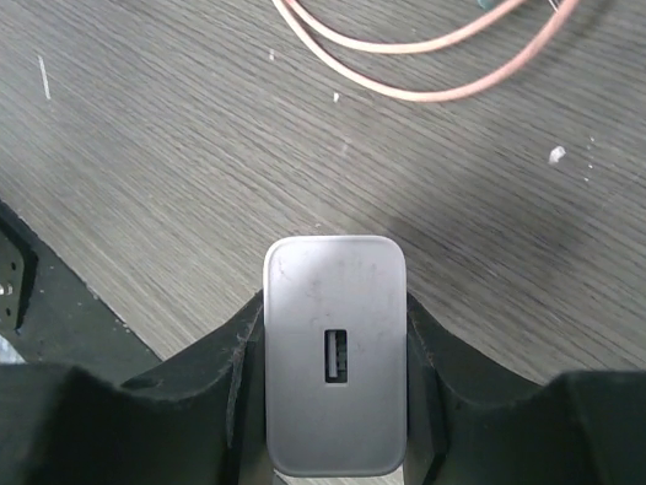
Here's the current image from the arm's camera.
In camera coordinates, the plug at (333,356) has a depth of 106mm.
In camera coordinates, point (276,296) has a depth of 107mm.
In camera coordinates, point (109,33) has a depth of 247mm.
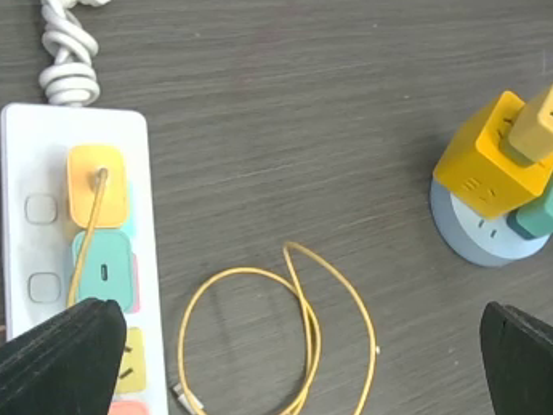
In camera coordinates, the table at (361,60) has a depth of 502mm.
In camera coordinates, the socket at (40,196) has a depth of 341mm.
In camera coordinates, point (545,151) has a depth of 392mm.
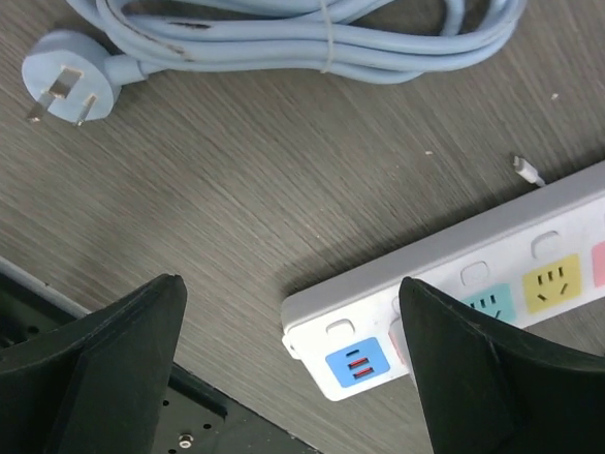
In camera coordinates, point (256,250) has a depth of 244mm.
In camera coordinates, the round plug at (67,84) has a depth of 170mm.
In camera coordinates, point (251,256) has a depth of 246mm.
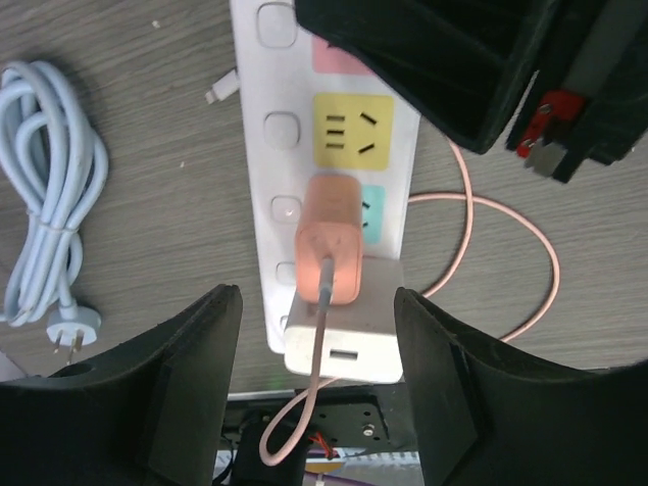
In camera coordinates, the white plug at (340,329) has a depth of 169mm.
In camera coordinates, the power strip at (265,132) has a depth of 180mm.
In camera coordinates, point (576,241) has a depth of 229mm.
